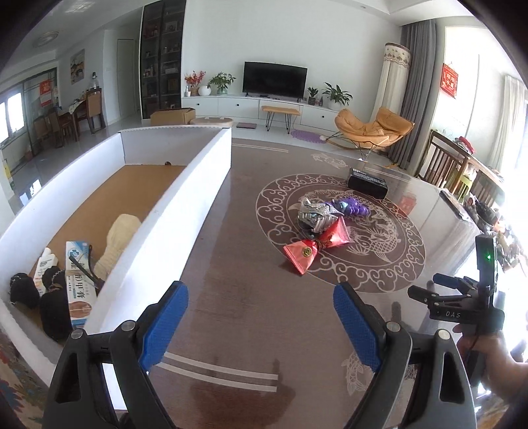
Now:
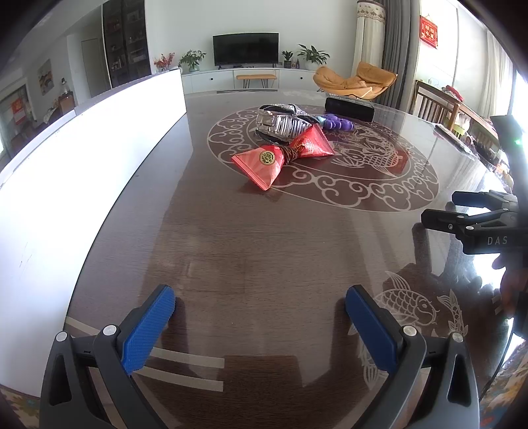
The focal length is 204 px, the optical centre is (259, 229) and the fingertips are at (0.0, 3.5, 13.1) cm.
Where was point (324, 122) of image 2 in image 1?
[346, 208]
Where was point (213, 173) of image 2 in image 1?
[266, 253]
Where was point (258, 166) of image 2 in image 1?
[300, 256]
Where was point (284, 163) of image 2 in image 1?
[316, 254]
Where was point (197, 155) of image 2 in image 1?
[250, 229]
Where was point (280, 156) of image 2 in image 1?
[315, 250]
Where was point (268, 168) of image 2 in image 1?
[307, 259]
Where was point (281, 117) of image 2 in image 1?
[320, 220]
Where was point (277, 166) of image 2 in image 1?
[312, 257]
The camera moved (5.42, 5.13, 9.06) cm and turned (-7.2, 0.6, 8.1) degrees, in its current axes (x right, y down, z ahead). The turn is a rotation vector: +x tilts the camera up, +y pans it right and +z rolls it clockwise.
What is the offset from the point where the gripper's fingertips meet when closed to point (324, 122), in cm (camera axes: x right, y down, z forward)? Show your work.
In image 1: (346, 208)
Lens distortion: too large to triangulate
Depth by eye ≈ 25.8 cm
Right of the camera ≈ 9.5 cm
Down from the camera ≈ -15.7 cm
Offset = (right, down, depth) - fingertips = (9.5, -15.7, 25.8) - (0.0, 3.5, 13.1) = (9.5, -19.2, 12.7) cm
Would the fingertips close on that exact spot? no
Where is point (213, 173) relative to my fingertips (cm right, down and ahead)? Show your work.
In image 1: (266, 253)
Lens distortion: small
With the camera's turn undone = (266, 253) rotated by (7.2, -0.6, -8.1) degrees = (265, 226)
Disparity in y = 226 - 173 = 53 px
Pixels from centre = 226 - 229 = -3 px
Depth = (focal length · move down - pixels from centre · move ahead) / disparity = (204 · 5.13 - (-3) · 9.06) / 53 = (1046.52 - (-27.18)) / 53 = 1073.7 / 53 = 20.3 cm
Right of the camera ≈ -4.8 cm
Down from the camera ≈ -5.8 cm
Offset = (right, down, depth) - fingertips = (-4.8, -5.8, 20.3) - (0.0, 3.5, 13.1) = (-4.8, -9.3, 7.2) cm
Would the fingertips close on that exact spot? no
